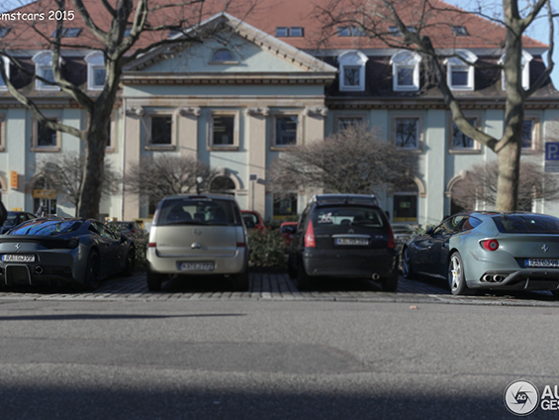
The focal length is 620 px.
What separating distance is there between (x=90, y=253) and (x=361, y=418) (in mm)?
7937

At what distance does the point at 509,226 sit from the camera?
34.7 feet

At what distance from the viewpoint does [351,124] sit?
3912 centimetres

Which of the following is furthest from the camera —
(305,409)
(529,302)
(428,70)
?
(428,70)

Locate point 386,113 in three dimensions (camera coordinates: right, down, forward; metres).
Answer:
(6.81, -6.15, 39.74)

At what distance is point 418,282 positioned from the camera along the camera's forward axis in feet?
44.6

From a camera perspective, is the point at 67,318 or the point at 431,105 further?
the point at 431,105

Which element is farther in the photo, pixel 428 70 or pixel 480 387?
pixel 428 70

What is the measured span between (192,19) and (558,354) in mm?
15812

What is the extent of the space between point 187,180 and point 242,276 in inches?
926

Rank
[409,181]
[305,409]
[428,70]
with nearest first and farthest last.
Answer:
1. [305,409]
2. [428,70]
3. [409,181]

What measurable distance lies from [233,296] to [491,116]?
33287 millimetres

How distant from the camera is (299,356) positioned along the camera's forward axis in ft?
18.4

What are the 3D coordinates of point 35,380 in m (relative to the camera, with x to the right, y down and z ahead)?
(-1.82, 1.27, 4.66)

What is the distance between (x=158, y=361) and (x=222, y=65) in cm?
3437

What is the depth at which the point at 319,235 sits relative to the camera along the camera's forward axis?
429 inches

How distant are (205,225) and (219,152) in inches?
1129

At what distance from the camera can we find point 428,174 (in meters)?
39.6

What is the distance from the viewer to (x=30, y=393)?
14.2ft

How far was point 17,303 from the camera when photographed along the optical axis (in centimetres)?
921

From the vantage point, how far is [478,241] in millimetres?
10404

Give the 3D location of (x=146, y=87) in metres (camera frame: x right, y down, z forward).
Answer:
(-8.21, -7.57, 38.63)

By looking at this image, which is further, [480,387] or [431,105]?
[431,105]
